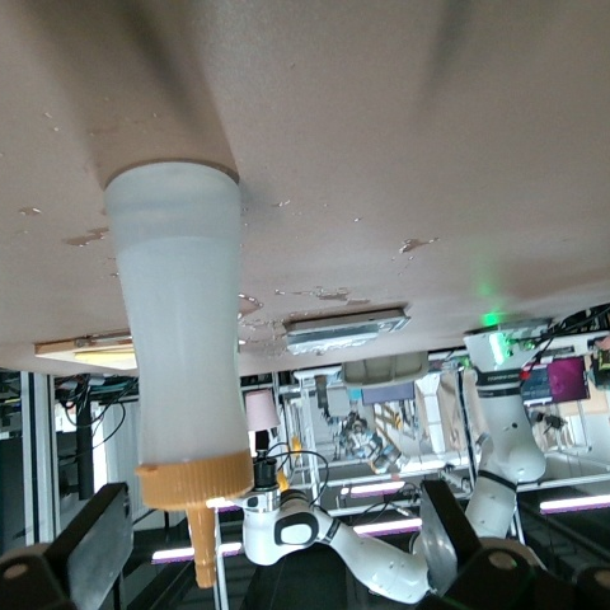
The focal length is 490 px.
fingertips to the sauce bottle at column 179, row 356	89 mm
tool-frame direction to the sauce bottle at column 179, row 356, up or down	up
